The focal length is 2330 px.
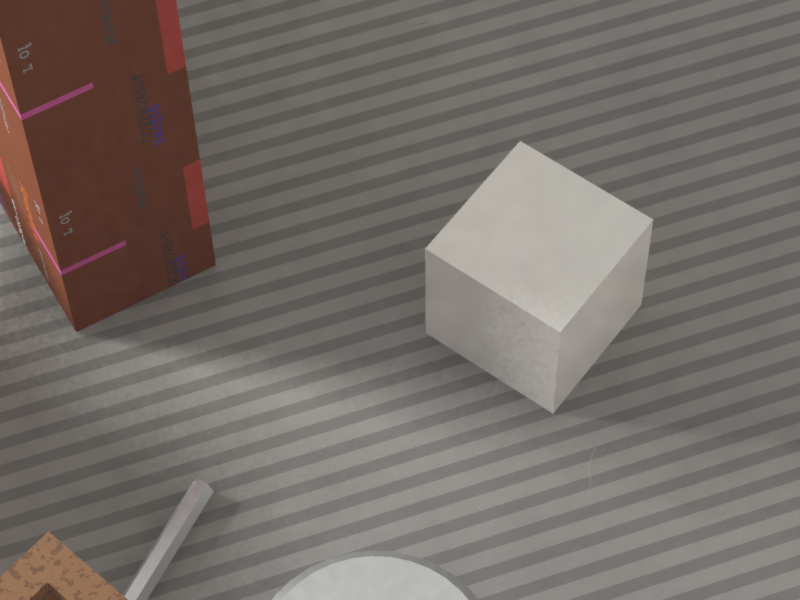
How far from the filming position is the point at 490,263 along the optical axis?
81.7 centimetres

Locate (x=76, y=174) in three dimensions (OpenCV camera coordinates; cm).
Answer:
(-11.1, -4.3, 79.5)

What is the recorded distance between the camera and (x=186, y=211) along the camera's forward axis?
0.847m

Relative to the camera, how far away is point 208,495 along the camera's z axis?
0.830 metres

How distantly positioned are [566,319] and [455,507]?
0.082 meters

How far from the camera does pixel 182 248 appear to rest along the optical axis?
0.865 m

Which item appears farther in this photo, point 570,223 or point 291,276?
point 291,276

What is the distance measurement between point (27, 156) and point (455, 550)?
20.3 centimetres

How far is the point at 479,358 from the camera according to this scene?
85.7 cm

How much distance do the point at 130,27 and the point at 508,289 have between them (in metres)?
0.163

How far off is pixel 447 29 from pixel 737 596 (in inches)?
10.64

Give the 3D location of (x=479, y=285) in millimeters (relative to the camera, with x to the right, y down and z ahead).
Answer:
(28, -5, 814)

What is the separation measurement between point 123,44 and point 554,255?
17.1 centimetres

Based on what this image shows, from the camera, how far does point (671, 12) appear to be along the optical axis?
0.948 metres

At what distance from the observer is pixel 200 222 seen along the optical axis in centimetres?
85.8

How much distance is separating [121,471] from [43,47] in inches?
7.00

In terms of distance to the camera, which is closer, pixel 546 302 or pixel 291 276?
pixel 546 302

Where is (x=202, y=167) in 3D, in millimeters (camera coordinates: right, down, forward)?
(-77, -52, 911)

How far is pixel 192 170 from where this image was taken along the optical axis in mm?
829

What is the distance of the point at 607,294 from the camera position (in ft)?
2.714
